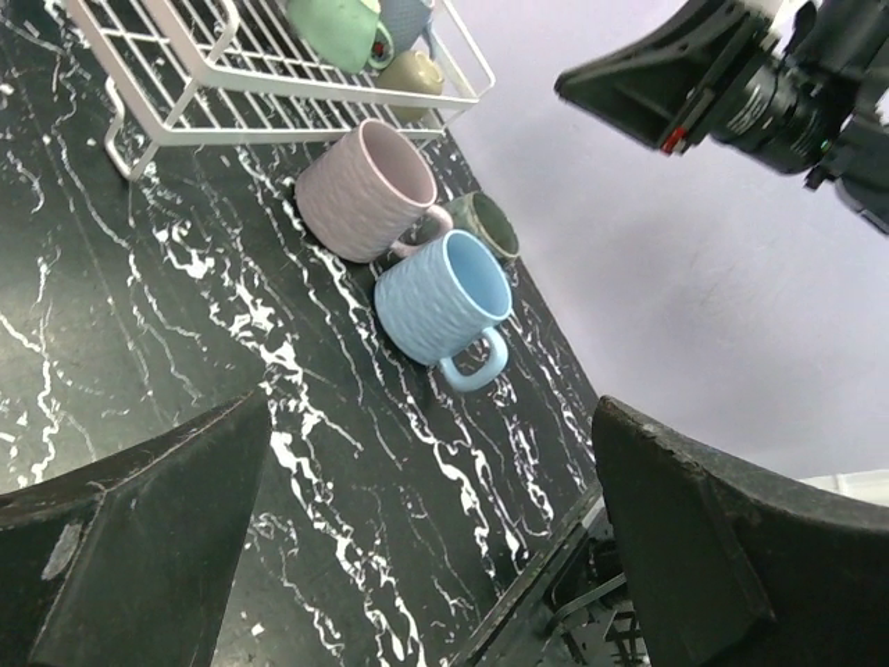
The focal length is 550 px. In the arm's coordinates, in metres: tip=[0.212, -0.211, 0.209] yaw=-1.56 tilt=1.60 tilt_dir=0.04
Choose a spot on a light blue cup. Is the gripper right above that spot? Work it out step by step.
Light blue cup: at (442, 299)
Spot straight below the gripper: (123, 573)
Gap right in the picture ~ 0.141 m
Gap up in the picture ~ 0.237 m
Picture right, in the arm's axes = (cos(yaw), sin(yaw)) = (cos(-1.56), sin(-1.56)) = (0.011, -1.000)
Picture up, in the arm's axes = (-sin(yaw), cos(yaw)) = (1.000, 0.011)
Move = gap right * picture right + gap up * picture up = 0.141 * (0.011, -1.000) + 0.237 * (1.000, 0.011) = (0.239, -0.138) m
Goal = tip + move = (0.212, -0.211) + (0.239, -0.138) = (0.451, -0.349) m
Length of the move = sqrt(0.239**2 + (-0.138)**2) = 0.276 m
Lined up (within 0.02 m)? 0.276 >= 0.02, so no
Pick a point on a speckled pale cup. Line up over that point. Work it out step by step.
Speckled pale cup: at (368, 188)
Spot straight below the gripper: (123, 573)
Gap right in the picture ~ 0.050 m
Gap up in the picture ~ 0.293 m
Picture right, in the arm's axes = (cos(yaw), sin(yaw)) = (cos(-1.56), sin(-1.56)) = (0.011, -1.000)
Picture up, in the arm's axes = (-sin(yaw), cos(yaw)) = (1.000, 0.011)
Move = gap right * picture right + gap up * picture up = 0.050 * (0.011, -1.000) + 0.293 * (1.000, 0.011) = (0.294, -0.047) m
Goal = tip + move = (0.212, -0.211) + (0.294, -0.047) = (0.506, -0.258) m
Length of the move = sqrt(0.294**2 + (-0.047)**2) = 0.298 m
Lined up before the move (within 0.02 m)? 0.298 >= 0.02, so no
